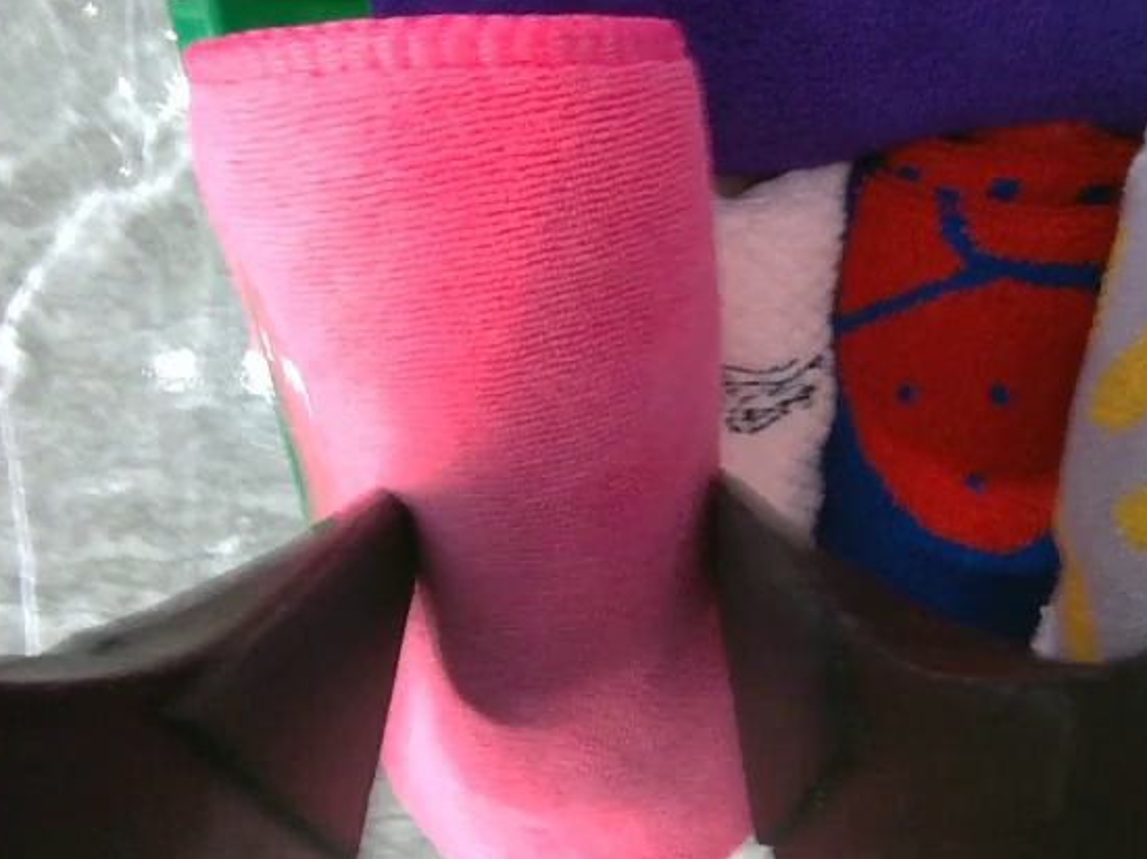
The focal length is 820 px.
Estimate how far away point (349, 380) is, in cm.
11.3
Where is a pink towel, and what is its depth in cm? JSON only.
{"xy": [457, 205], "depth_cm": 10.0}
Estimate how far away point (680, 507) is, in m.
0.128
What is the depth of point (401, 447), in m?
0.116
